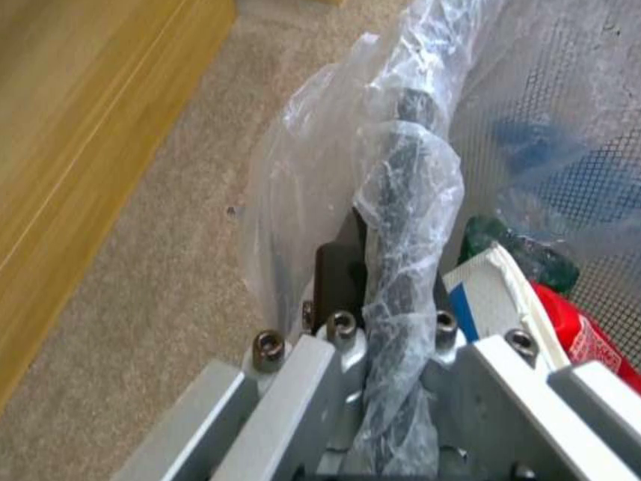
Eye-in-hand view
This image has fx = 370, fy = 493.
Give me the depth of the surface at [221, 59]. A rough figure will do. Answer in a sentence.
From the lens, the surface at [221, 59] is about 55 centimetres away.
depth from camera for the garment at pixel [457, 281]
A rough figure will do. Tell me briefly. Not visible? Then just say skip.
skip
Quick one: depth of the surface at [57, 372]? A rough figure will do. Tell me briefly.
The surface at [57, 372] sits 40 centimetres from the camera.
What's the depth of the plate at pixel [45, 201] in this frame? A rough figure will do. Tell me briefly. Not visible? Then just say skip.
skip
